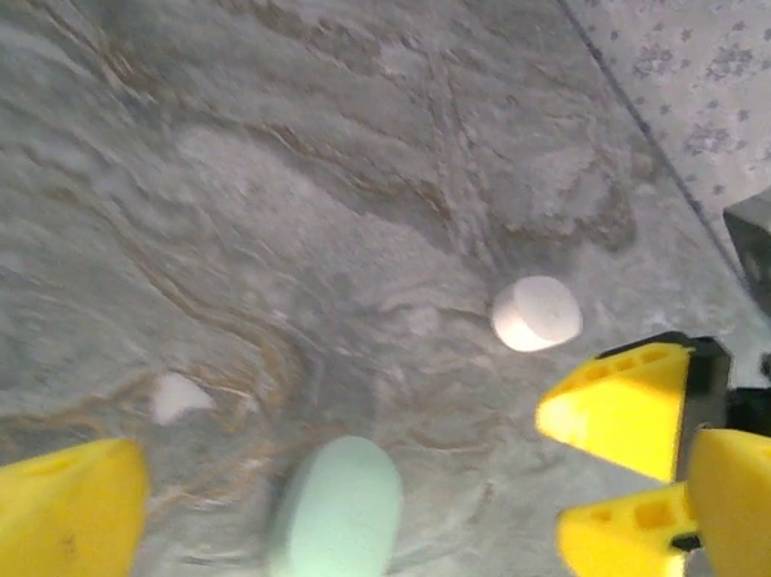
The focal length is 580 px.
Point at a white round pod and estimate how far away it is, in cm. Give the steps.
Location: (534, 312)
Edge pixels: (523, 279), (546, 348)
Size in pixels = sqrt((546 - 523)^2 + (348 - 279)^2) = 73 px
Real size: about 4.1 cm
Distance = focal length * real size / size in pixels = 580 * 4.1 / 73 = 32.6 cm
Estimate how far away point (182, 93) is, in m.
0.284
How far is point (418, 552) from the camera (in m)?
0.241
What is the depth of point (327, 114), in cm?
34.1
